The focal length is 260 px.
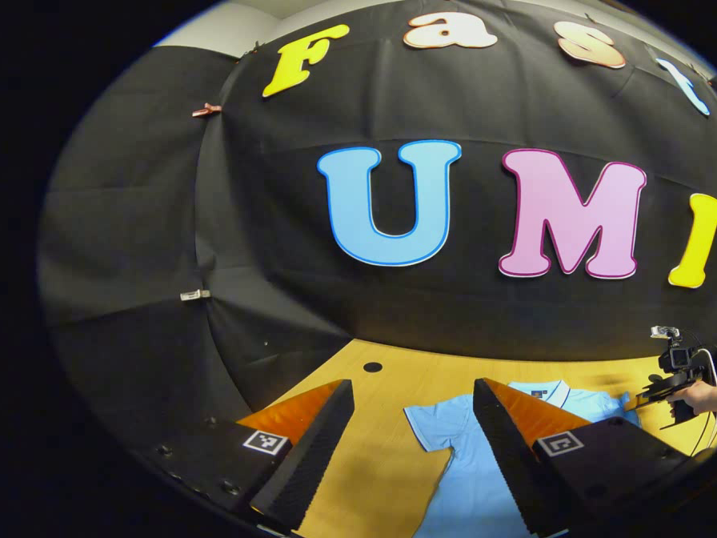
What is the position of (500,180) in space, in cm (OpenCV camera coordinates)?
(26.8, -20.1, 41.5)

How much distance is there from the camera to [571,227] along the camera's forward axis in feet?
1.226

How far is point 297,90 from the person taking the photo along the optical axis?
0.549m

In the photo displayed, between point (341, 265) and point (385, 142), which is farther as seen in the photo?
point (341, 265)

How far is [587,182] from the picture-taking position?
12.71 inches

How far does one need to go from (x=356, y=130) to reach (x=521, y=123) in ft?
1.167

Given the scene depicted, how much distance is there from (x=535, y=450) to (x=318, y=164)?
2.156 ft

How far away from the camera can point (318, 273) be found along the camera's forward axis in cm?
70.2

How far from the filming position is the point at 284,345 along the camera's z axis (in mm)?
818

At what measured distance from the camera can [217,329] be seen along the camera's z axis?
76.7 centimetres

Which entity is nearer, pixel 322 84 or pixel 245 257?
pixel 322 84

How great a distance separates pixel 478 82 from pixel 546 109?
154mm

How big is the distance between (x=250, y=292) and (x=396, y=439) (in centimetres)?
64.4

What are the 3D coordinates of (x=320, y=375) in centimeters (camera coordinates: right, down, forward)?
(-11.5, 31.9, 63.4)

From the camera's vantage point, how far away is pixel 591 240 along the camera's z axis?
0.358 meters

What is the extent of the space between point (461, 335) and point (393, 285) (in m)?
0.233

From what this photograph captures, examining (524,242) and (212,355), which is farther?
(212,355)

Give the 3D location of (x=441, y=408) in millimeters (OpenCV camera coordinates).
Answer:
(162, 347, 458)

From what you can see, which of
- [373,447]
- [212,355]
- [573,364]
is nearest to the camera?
[373,447]

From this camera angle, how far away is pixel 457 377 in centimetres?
56.1

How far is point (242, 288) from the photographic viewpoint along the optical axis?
0.786 meters

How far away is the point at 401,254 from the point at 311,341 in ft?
1.545

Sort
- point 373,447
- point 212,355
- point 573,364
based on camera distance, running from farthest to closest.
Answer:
1. point 212,355
2. point 573,364
3. point 373,447
